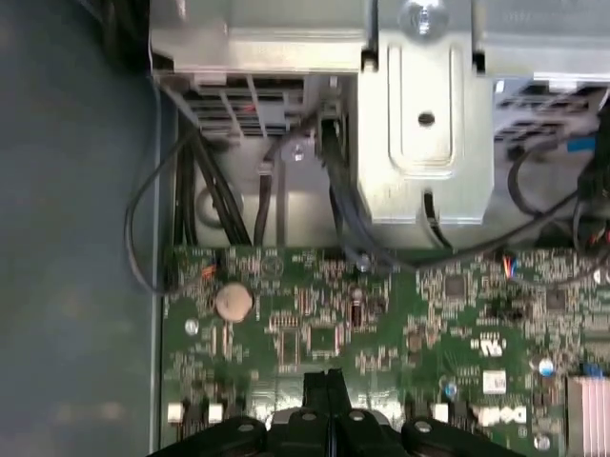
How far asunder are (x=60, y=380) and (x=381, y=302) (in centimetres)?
15.1

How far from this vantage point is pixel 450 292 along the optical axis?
0.692 feet

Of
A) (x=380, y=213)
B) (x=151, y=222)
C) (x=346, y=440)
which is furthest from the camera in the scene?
(x=151, y=222)

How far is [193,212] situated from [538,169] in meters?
0.211

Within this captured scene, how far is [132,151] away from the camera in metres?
0.173

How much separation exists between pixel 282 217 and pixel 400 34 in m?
0.121

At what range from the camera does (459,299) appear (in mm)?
211

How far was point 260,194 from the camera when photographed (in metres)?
0.227

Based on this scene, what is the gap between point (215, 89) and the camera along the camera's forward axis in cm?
15.0

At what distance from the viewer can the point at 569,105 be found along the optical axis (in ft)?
0.530

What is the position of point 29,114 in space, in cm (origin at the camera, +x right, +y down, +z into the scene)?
(-7.6, -3.3, 10.4)

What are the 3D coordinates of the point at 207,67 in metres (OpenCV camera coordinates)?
(-0.034, -0.058, 0.133)

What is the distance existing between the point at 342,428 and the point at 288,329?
4.22 inches

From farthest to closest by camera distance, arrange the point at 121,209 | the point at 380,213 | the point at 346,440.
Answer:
the point at 121,209
the point at 380,213
the point at 346,440

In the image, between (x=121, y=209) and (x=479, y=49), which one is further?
(x=121, y=209)

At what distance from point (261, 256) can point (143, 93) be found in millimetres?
102

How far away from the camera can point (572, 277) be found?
0.212m

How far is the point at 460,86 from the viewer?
13.2 centimetres

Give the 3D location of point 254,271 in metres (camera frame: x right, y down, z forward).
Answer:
(-0.027, 0.022, 0.209)

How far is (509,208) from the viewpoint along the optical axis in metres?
0.227

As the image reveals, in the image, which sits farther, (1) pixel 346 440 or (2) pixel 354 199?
(2) pixel 354 199

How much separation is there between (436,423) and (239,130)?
0.164 meters

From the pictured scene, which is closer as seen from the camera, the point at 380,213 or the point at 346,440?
the point at 346,440
